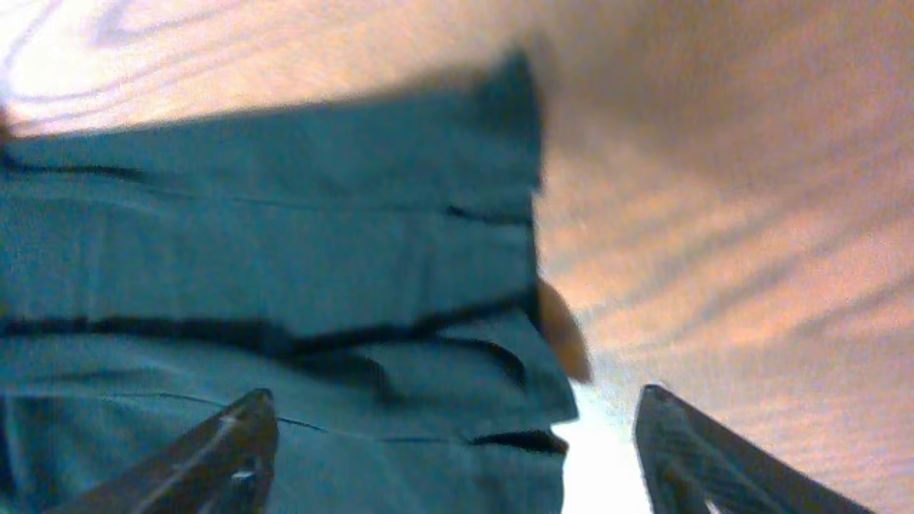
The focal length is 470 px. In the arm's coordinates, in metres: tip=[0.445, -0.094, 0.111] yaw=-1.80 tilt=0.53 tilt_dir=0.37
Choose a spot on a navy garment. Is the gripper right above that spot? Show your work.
Navy garment: at (283, 252)
Spot straight below the gripper: (532, 338)
Offset right in the image ≈ -0.139 m
Offset up in the image ≈ 0.035 m
Image right, in the arm's axes = (cos(yaw), sin(yaw)) = (cos(-1.80), sin(-1.80)) = (-0.227, -0.974)
Image up, in the arm's axes = (-sin(yaw), cos(yaw)) = (0.974, -0.227)
Move = offset right × image right + offset up × image up = -0.139 × (-0.227, -0.974) + 0.035 × (0.974, -0.227) = (0.066, 0.127) m
Goal = tip + move = (0.445, -0.094) + (0.066, 0.127) = (0.511, 0.033) m
Length of the move = √(0.066² + 0.127²) = 0.143 m
Lined up (within 0.02 m)? 0.143 ≥ 0.02, so no
